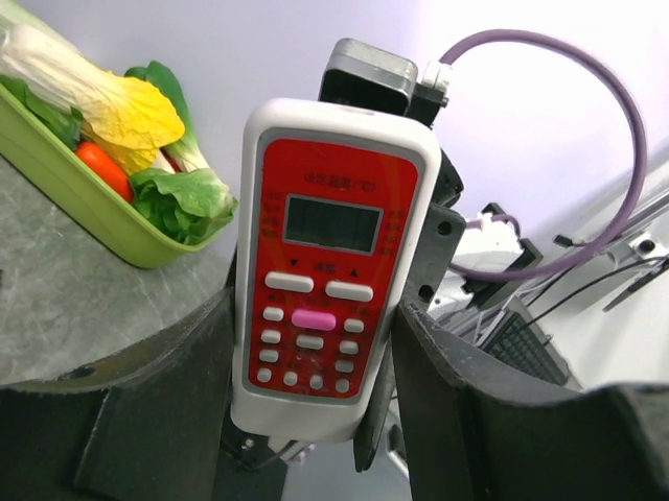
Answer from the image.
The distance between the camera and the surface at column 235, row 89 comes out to 70.7 cm.
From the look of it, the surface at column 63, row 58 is 45.6 cm from the camera.
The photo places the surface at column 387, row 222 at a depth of 11.7 cm.
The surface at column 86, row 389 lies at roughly 6.0 cm from the camera.
